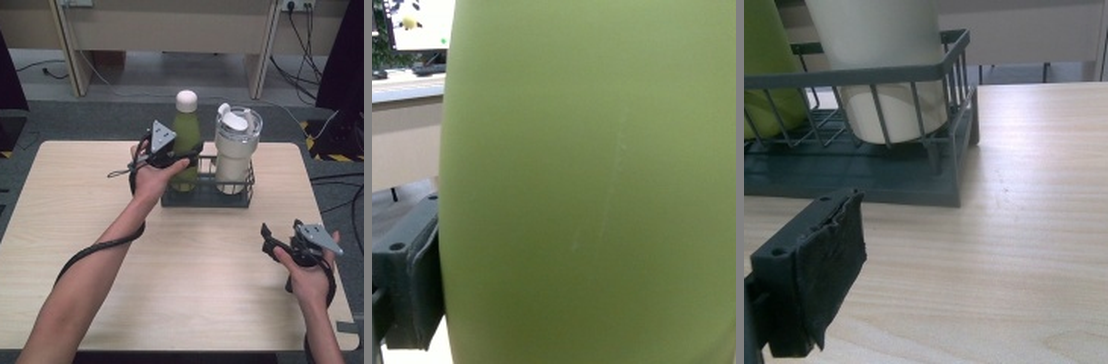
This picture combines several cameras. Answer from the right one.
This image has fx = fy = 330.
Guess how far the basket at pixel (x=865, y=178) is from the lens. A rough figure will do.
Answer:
268 millimetres
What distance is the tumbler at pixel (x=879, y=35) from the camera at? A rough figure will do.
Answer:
197 millimetres
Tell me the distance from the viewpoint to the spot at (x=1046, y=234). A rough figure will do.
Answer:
210 millimetres
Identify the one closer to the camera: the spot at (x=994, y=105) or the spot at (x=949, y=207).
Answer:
the spot at (x=949, y=207)
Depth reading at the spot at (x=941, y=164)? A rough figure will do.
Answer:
255 millimetres
